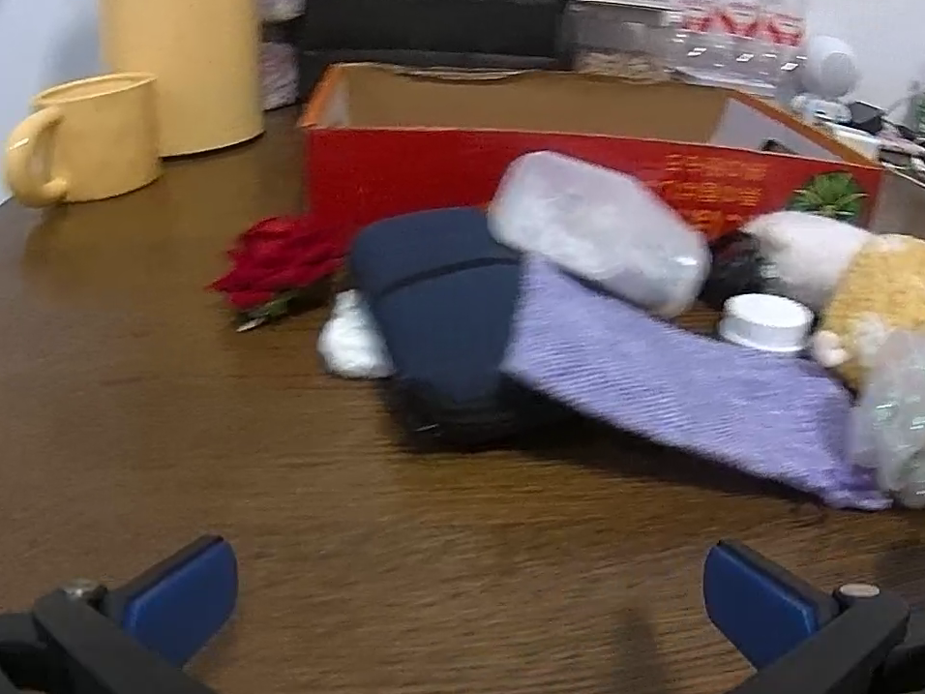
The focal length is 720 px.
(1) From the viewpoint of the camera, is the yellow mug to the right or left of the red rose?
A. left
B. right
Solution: A
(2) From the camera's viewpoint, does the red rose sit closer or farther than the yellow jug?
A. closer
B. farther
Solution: A
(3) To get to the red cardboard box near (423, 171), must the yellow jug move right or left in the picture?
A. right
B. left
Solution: A
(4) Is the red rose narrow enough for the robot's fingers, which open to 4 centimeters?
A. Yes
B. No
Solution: B
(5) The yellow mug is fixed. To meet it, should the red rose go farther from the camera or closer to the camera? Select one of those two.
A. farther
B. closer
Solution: A
